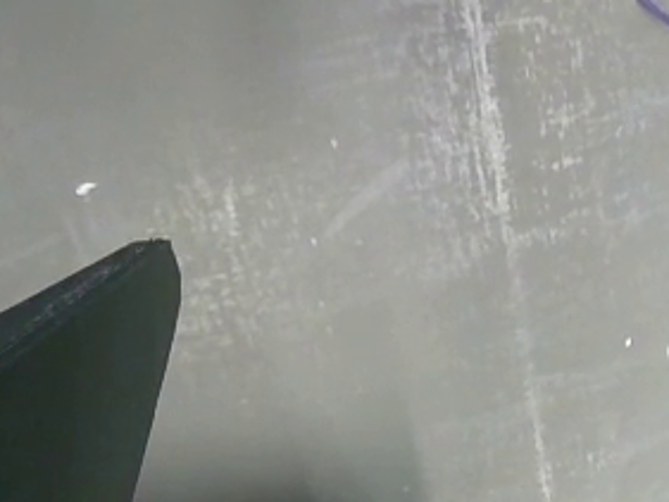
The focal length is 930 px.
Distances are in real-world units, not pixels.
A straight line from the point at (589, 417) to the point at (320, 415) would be 8.8 centimeters long.
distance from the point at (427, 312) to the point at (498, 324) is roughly 2.4 centimeters
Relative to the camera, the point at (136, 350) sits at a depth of 13.8 centimeters.
